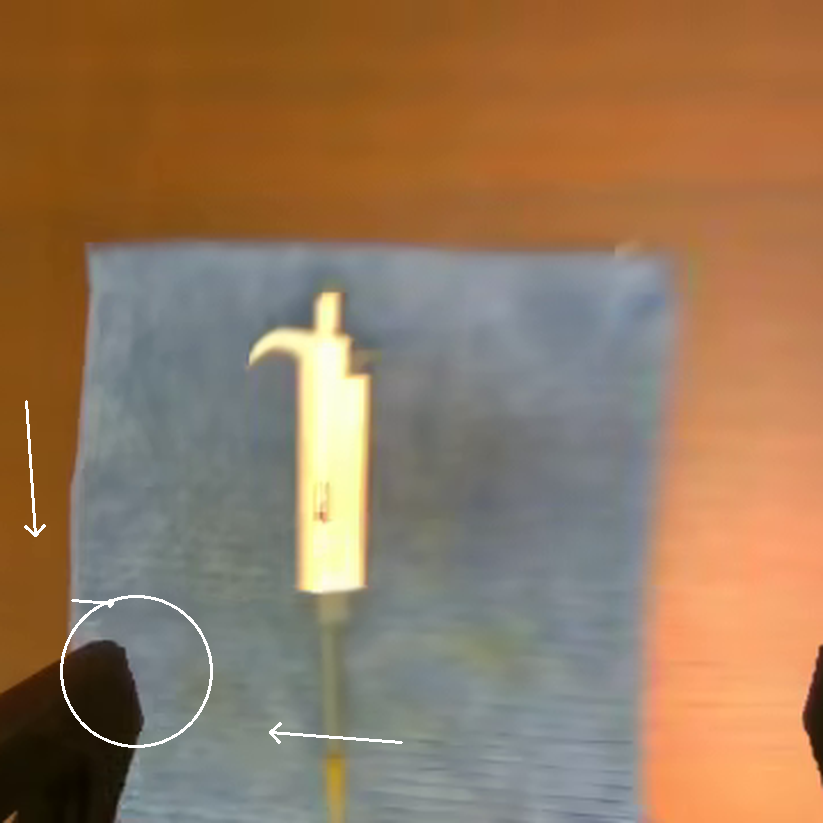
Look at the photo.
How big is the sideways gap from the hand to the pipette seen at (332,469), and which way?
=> Left by 7.1 centimeters.
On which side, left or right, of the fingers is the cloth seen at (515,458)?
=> Right.
